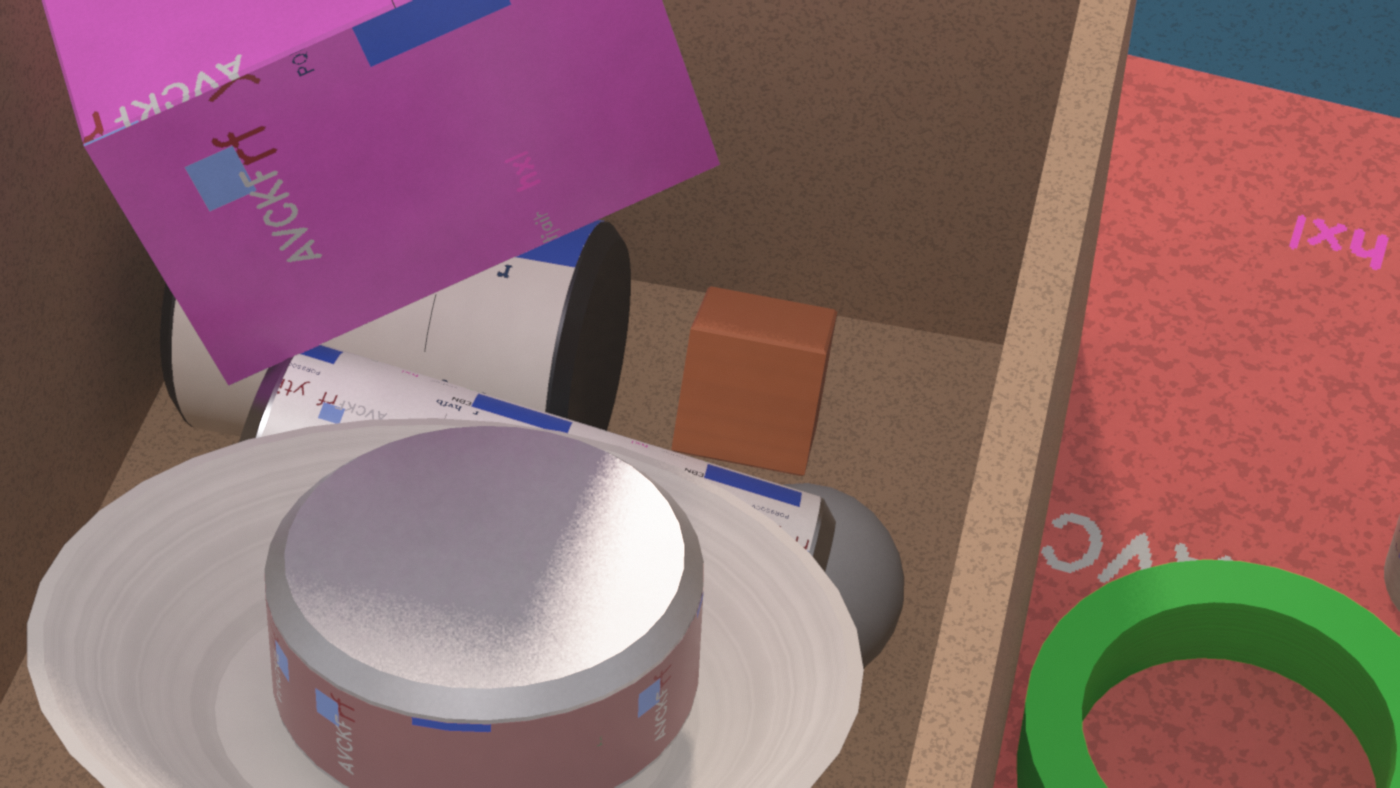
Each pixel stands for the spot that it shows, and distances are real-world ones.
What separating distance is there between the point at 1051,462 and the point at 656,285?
162 millimetres

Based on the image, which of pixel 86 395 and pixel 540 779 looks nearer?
pixel 540 779

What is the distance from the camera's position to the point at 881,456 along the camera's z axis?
725mm

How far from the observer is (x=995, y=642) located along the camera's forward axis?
47.7 centimetres

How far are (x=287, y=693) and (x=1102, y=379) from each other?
0.319m

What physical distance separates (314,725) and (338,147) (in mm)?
132

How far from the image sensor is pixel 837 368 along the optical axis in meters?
0.747

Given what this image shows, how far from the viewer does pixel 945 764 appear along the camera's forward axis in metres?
0.459

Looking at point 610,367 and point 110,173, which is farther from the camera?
point 610,367

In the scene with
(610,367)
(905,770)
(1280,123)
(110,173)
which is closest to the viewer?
(110,173)

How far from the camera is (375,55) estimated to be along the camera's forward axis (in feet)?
1.800

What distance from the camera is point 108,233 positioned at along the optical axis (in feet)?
2.244

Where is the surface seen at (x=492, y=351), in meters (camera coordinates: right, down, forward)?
(-0.052, -0.011, 0.665)

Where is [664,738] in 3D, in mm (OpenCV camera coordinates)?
(-7, 66, 508)

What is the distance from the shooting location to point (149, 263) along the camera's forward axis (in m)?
0.716

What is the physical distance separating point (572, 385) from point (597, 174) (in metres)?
0.091

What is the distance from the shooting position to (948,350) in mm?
752

